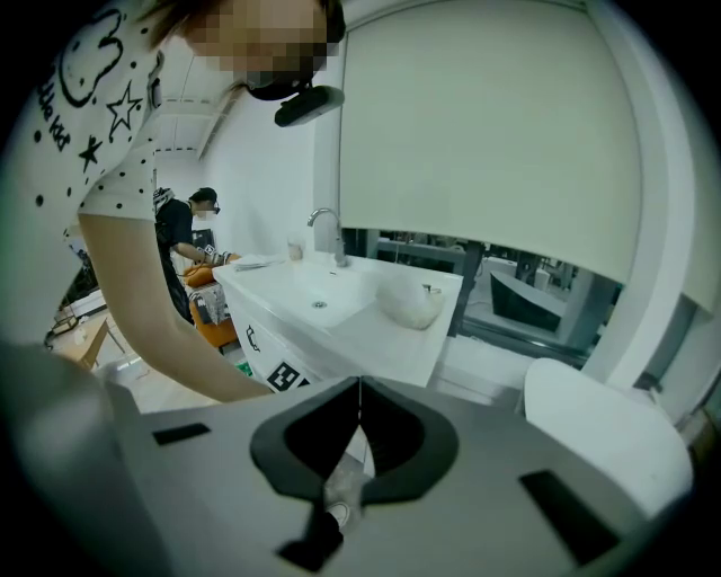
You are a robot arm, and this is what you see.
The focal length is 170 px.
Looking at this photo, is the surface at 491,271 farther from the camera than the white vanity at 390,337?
Yes

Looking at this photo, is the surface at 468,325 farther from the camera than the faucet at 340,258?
Yes

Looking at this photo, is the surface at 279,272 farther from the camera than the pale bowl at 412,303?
Yes

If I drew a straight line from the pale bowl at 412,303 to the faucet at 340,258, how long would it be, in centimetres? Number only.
44.8

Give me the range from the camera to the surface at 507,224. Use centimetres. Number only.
52.7

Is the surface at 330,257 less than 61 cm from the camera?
No

